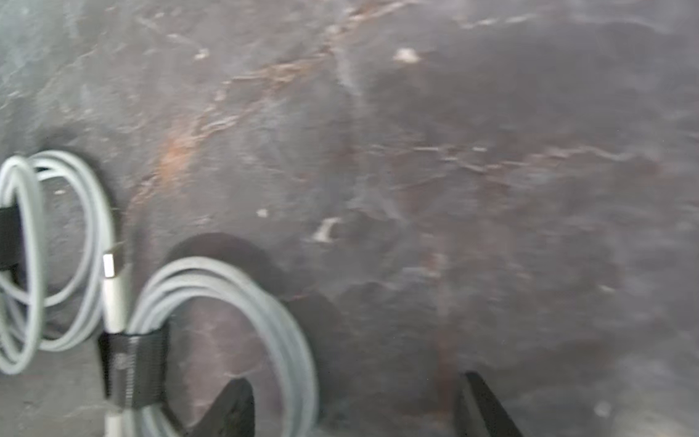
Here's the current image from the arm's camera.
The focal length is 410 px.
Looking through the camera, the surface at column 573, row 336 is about 0.093 metres away.
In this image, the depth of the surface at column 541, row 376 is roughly 0.097 metres.
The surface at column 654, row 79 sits 0.082 metres from the camera.
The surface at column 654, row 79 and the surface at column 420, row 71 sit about 0.048 metres from each other.
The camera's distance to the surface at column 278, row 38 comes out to 0.112 metres.
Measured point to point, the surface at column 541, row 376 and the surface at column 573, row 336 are 0.011 metres apart.
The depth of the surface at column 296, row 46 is 0.110 metres.
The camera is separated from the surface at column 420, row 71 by 0.098 metres.
